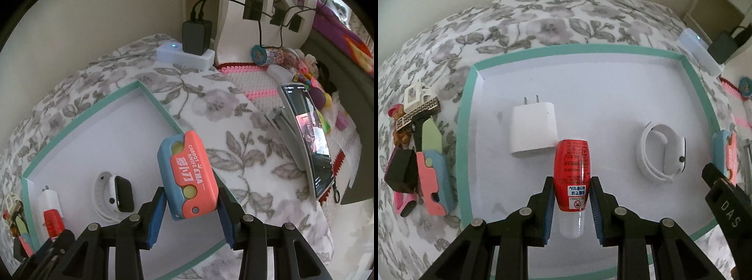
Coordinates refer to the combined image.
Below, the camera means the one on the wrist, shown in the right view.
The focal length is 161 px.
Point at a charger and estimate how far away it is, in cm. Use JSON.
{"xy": [532, 128], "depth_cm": 12.9}
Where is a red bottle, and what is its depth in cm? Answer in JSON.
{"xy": [571, 173], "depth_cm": 10.7}
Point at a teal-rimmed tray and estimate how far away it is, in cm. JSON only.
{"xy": [466, 128], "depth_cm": 13.9}
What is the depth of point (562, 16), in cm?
22.0
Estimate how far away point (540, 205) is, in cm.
8.5
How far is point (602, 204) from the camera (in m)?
0.087
